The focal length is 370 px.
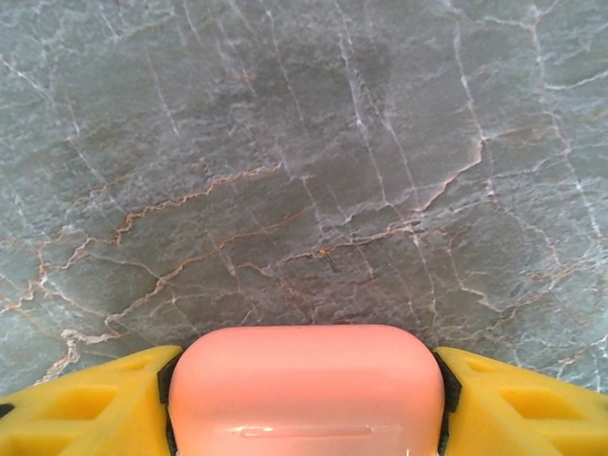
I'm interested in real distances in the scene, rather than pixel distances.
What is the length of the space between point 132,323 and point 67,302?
16 mm

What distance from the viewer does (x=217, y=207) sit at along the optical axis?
0.081m

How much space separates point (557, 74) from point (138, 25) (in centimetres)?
8.2

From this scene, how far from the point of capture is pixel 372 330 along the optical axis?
0.257ft

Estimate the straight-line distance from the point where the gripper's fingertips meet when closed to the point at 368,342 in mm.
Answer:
25

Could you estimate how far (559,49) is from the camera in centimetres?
7.1

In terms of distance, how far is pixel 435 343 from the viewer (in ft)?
0.301

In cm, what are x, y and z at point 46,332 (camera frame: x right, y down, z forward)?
(-6.5, 2.7, 9.1)

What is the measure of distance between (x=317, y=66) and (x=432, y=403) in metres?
0.070

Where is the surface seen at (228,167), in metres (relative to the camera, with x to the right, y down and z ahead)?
(-0.017, -0.012, 0.078)

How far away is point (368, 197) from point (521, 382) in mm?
47

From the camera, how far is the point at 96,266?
8.6cm

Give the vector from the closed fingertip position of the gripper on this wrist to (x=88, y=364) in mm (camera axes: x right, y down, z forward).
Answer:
(-57, 1, 1)

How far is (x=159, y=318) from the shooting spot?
90 mm

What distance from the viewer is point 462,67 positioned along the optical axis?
0.072 meters

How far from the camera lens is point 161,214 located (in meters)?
0.082

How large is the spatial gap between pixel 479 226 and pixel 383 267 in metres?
0.023

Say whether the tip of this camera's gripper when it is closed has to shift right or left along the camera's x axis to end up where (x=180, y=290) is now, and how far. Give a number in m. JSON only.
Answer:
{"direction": "left", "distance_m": 0.030}

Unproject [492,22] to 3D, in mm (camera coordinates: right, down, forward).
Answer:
(35, -38, 69)

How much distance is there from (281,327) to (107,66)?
2.49 inches

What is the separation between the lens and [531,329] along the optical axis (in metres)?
0.090
